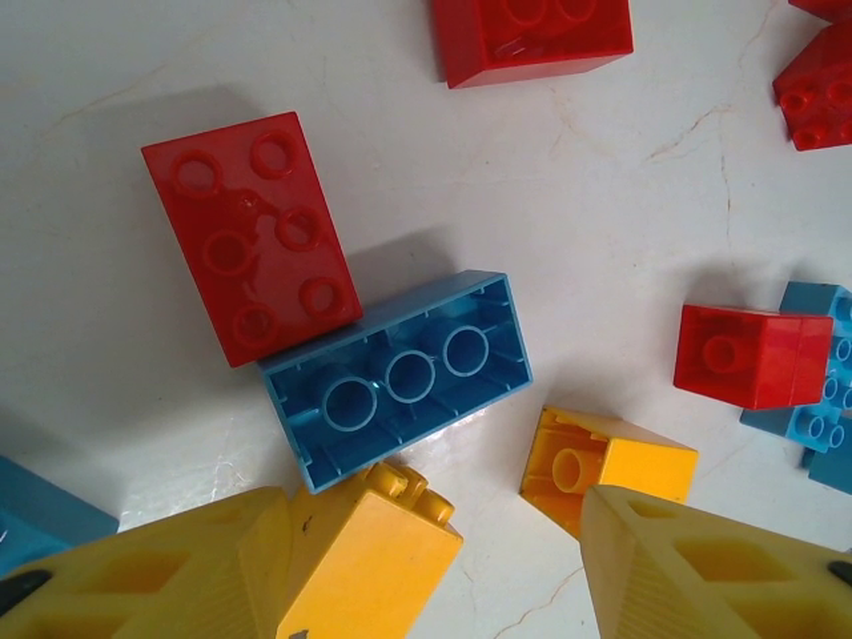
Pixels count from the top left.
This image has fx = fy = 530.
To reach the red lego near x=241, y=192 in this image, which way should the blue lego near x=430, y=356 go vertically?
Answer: Up.
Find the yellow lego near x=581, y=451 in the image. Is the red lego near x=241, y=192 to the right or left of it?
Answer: Left.
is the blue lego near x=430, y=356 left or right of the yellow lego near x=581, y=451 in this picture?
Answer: Left.
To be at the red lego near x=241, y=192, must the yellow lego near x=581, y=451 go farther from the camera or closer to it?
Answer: Closer.
